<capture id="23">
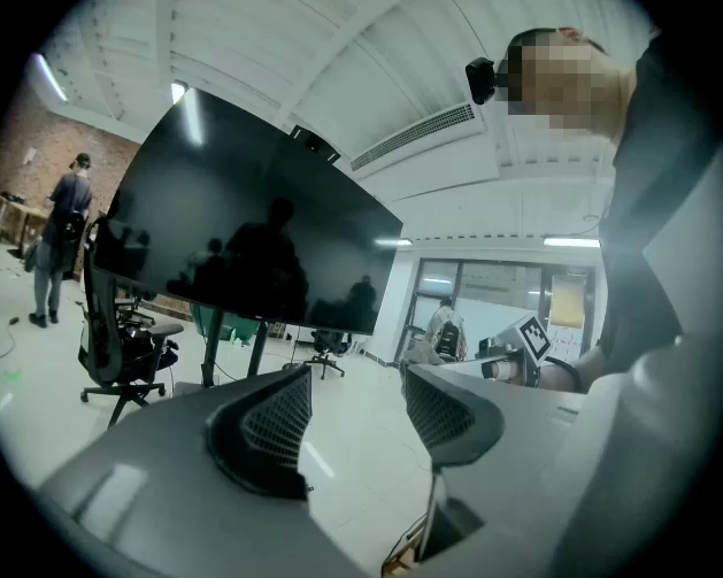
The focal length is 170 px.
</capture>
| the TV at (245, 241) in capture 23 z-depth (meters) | 0.52 |
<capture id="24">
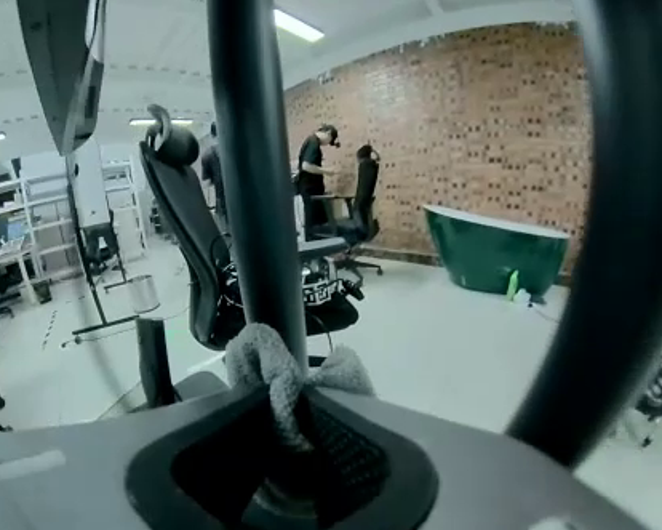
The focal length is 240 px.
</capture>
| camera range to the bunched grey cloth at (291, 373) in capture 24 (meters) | 0.10 |
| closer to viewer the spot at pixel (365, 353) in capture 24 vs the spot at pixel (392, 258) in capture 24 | spot at pixel (365, 353) in capture 24 |
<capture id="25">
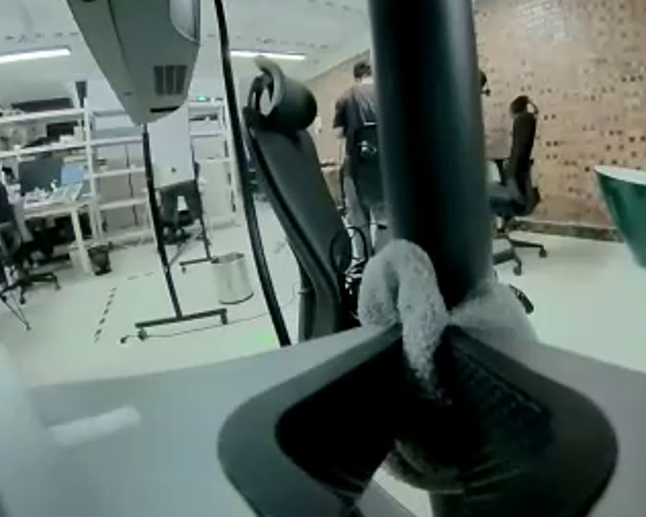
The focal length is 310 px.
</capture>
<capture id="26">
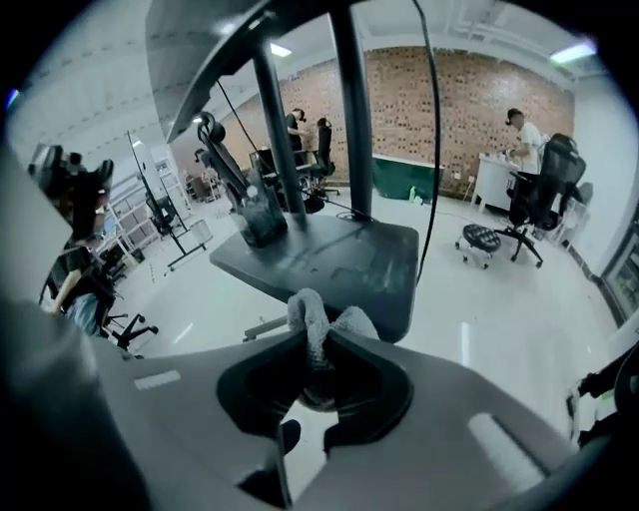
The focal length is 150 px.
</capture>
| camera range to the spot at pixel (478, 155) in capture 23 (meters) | 1.14 |
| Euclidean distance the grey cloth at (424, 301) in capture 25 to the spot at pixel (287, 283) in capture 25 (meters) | 2.44 |
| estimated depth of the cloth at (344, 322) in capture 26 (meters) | 0.11 |
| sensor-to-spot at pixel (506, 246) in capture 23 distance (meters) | 2.69 |
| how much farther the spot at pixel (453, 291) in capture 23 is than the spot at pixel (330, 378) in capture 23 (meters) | 1.13 |
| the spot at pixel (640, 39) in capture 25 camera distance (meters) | 1.07 |
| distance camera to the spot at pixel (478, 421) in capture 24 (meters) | 0.82 |
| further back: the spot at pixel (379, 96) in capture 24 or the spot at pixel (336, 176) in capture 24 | spot at pixel (336, 176) in capture 24 |
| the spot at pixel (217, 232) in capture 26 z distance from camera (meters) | 2.14 |
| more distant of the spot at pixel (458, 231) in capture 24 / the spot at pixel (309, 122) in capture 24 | spot at pixel (309, 122) in capture 24 |
